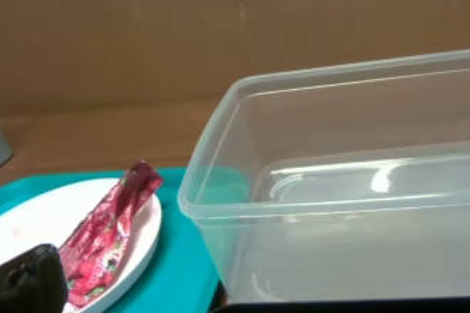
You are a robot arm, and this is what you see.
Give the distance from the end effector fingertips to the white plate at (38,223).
roughly 41.7 cm
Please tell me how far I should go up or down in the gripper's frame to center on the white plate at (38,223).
21.3 cm down
